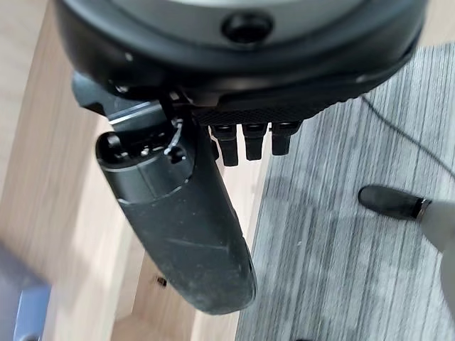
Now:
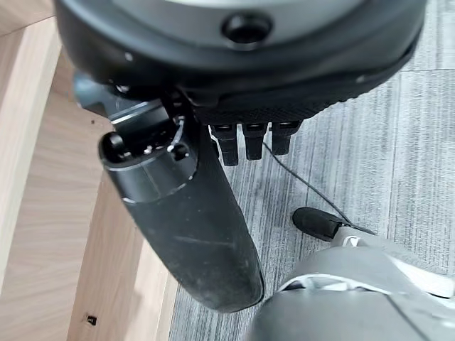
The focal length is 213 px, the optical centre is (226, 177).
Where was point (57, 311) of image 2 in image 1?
[130, 271]
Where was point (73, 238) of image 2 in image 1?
hidden
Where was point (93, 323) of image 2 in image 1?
[164, 284]
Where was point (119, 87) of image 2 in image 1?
on the gripper
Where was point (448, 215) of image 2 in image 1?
out of view
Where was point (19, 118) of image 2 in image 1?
hidden
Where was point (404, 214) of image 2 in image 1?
out of view
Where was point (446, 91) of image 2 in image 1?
out of view
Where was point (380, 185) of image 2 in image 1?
out of view
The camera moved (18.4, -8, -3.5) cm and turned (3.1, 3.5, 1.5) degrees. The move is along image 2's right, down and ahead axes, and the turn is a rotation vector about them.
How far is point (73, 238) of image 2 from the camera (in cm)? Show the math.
Match in image 1: hidden, so can't triangulate
Depth by eye ≈ 62.1 cm
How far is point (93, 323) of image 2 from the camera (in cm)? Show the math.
Match in image 1: (164, 284)
Lens distortion: small
With the camera's turn undone = (164, 284) rotated by (-3.1, -3.5, -1.5) degrees = (151, 303)
Disparity in x = 151 − 93 = 58 px
Pixels from centre = 151 − 226 = -75 px
Depth = (focal length × move right − pixels from centre × move ahead) ÷ disparity = (213 × 18.4 − (-75) × (-3.5)) ÷ 58 = (3919.2 − 262.5) ÷ 58 = 3656.7 ÷ 58 = 63.0 cm
